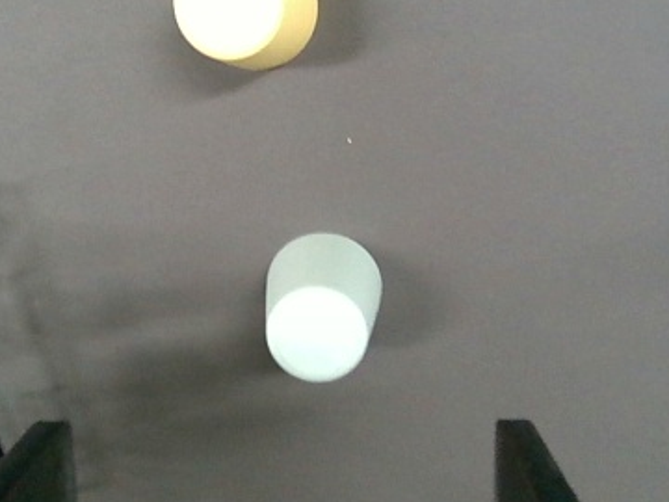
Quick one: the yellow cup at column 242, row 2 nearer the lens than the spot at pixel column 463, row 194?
yes
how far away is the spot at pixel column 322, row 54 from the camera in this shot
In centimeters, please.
44.2 cm
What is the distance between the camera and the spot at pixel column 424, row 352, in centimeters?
49.8 cm
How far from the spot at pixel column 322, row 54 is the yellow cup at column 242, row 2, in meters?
0.099 m
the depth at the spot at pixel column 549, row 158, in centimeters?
45.8 cm
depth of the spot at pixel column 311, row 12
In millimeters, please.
421 mm
